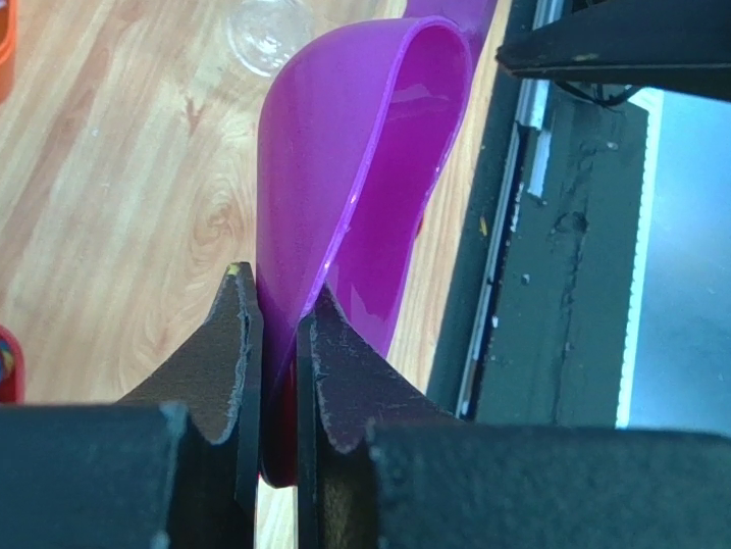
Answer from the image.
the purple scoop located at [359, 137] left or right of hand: right
